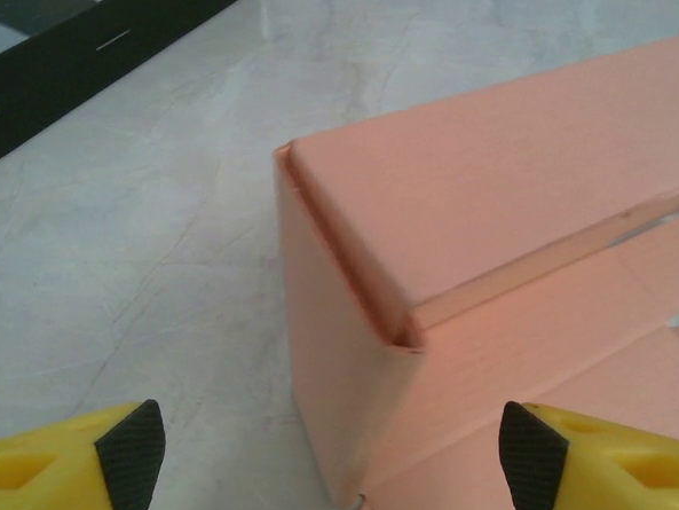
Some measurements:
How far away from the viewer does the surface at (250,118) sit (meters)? Around 0.23 m.
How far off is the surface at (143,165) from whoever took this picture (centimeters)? Somewhere near 21 cm.
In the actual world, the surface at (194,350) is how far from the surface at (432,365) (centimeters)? Roughly 9 cm.
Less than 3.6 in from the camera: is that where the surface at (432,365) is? nope
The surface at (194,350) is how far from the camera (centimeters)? It's about 16 cm away.
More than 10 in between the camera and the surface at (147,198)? nope
